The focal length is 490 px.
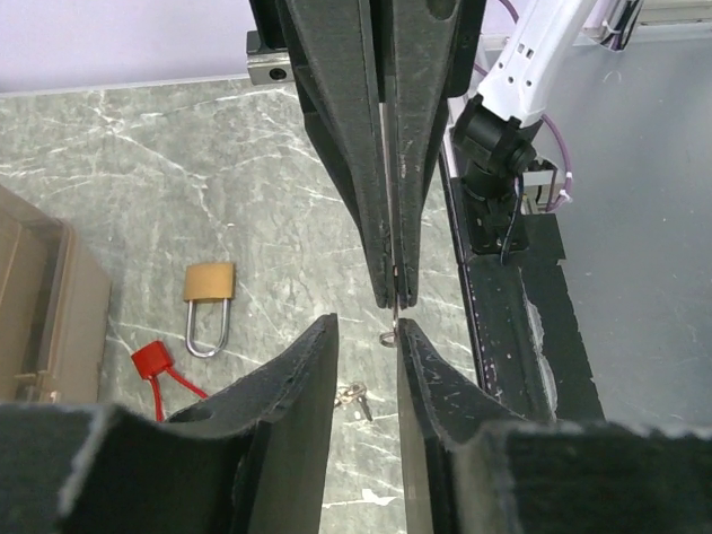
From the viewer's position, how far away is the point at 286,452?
0.08 m

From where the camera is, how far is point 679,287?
0.56 metres

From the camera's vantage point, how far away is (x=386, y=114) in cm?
12.4

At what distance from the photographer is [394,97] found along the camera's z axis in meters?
0.12

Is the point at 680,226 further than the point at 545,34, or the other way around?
the point at 680,226

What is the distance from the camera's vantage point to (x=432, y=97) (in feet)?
0.39

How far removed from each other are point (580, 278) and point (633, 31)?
1.521 feet

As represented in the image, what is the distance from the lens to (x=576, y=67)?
0.72 metres

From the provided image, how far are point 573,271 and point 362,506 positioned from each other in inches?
14.09

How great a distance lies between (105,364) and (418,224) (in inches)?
21.26

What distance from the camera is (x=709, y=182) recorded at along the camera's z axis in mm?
617

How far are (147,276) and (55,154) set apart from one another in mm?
256

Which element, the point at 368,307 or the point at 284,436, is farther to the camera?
the point at 368,307

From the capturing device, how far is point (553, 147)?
2.156 feet

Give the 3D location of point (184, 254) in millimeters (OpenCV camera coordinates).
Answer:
(-213, -15, 624)

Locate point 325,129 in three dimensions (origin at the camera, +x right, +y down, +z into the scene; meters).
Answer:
(-0.010, -0.046, 0.163)

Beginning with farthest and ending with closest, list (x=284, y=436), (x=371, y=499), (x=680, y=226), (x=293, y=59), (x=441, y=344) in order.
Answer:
(x=680, y=226) → (x=441, y=344) → (x=371, y=499) → (x=293, y=59) → (x=284, y=436)
